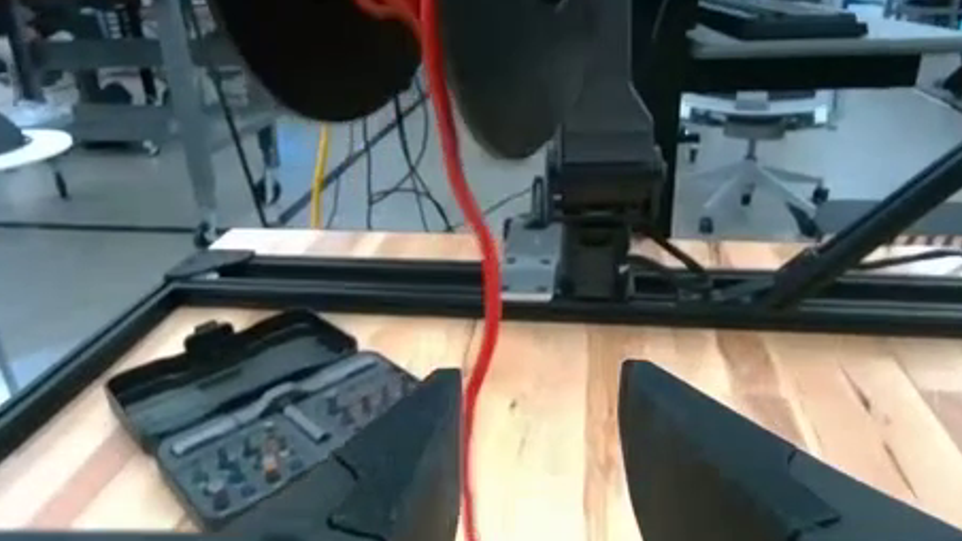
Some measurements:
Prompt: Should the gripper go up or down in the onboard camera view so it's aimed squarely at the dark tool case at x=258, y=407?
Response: down

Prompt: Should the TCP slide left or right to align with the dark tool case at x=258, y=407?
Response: left

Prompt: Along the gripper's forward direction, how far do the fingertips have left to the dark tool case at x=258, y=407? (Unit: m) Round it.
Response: 0.28

